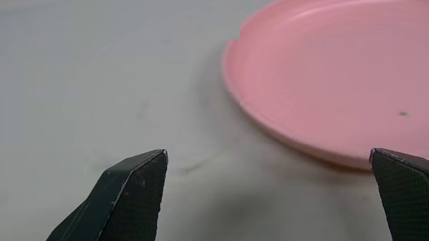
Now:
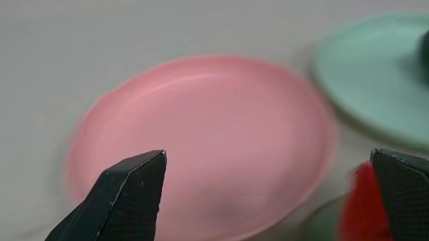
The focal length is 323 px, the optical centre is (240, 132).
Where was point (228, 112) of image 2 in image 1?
[390, 38]
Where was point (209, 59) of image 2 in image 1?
out of view
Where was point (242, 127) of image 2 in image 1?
[416, 51]
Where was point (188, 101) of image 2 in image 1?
[334, 32]
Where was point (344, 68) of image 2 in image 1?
out of view
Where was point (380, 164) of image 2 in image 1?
on the gripper
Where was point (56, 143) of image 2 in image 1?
[188, 85]
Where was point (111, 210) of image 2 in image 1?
on the gripper
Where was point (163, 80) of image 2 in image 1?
[296, 14]
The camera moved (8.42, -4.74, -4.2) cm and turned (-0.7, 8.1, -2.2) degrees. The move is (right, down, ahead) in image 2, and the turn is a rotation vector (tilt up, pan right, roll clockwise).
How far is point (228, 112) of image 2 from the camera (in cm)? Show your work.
Same point in image 1: (390, 38)
Lens distortion: small
With the camera's turn undone = (390, 38) rotated by (0.7, -8.1, 2.2) degrees = (341, 44)
Shift in x = 341 - 228 = 113 px
Pixels from centre = 341 - 240 = 101 px
Depth = (focal length * move right - pixels from centre * move ahead) / shift = (323 * 8.42 - 101 * (-4.2)) / 113 = (2719.66 - (-424.2)) / 113 = 3143.86 / 113 = 27.8 cm
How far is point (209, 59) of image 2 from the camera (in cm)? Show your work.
Same point in image 1: out of view, so can't triangulate
Depth by eye: about 30.8 cm
